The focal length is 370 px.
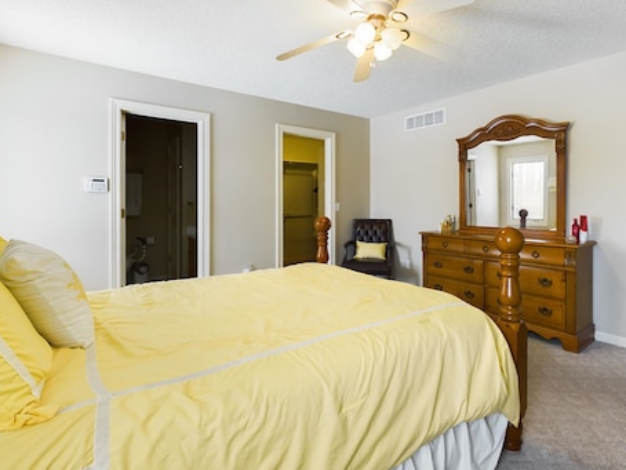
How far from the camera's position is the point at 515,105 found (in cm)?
350

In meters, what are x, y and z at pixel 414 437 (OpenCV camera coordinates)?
(0.35, 0.68, 1.27)

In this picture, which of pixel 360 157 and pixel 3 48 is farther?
pixel 360 157

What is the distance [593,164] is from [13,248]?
388cm

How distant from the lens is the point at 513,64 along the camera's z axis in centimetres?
307

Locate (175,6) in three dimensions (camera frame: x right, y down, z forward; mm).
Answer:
(-846, -1448, 2369)

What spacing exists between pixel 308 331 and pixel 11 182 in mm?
3076

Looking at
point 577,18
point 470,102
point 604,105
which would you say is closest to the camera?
point 577,18

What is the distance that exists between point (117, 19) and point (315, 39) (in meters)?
1.34

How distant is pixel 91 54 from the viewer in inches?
127

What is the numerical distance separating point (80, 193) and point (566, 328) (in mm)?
4246

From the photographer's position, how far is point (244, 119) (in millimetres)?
4210

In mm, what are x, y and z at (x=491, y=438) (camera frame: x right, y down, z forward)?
(795, 894, 1616)

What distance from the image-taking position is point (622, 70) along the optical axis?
2748mm

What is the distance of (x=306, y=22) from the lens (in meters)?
2.48

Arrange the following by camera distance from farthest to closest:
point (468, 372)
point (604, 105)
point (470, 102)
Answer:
point (470, 102) → point (604, 105) → point (468, 372)

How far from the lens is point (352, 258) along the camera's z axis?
4.86 metres

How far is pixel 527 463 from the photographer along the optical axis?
169 cm

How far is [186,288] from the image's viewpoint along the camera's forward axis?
2124 mm

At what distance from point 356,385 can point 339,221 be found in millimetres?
3956

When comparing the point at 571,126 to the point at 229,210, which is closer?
the point at 571,126

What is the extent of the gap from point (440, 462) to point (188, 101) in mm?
3753

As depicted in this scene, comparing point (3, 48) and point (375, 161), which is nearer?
point (3, 48)
